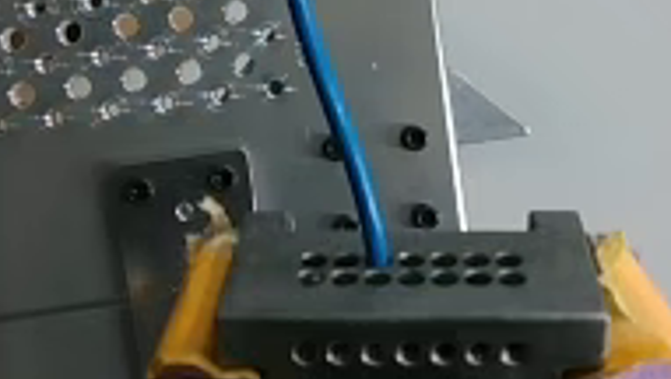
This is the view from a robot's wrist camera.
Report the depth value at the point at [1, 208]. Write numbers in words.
thirty-nine centimetres

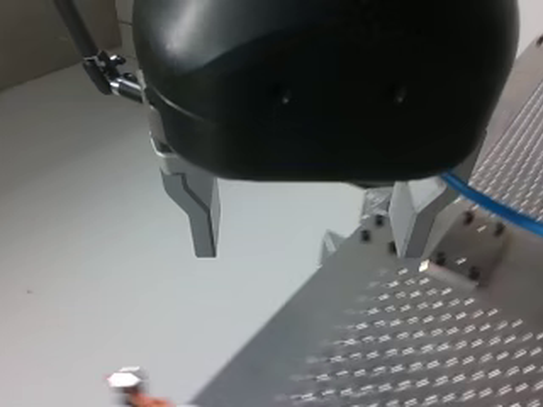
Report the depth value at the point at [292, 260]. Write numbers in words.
one hundred fifty-three centimetres

